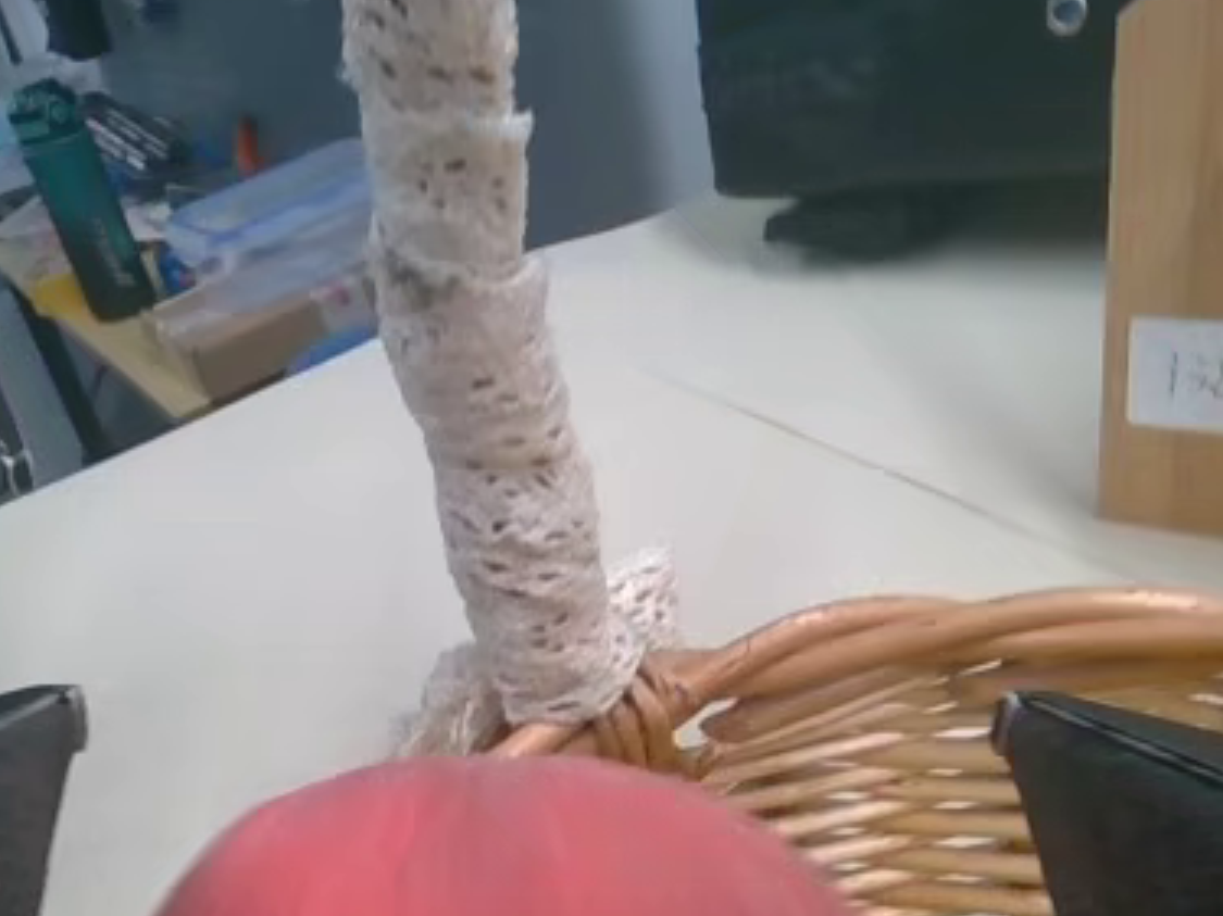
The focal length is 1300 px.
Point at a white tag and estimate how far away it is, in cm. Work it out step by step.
Pixel: (1214, 376)
Edge pixels: (1214, 433), (1219, 319)
Span in the image = sqrt((1219 - 1214)^2 + (433 - 319)^2) = 114 px
Physical span: about 3.0 cm
Depth = focal length * physical span / span in the image = 1300 * 3.0 / 114 = 34.2 cm
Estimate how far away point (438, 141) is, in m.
0.13
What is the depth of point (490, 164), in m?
0.14
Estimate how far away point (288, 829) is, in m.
0.10
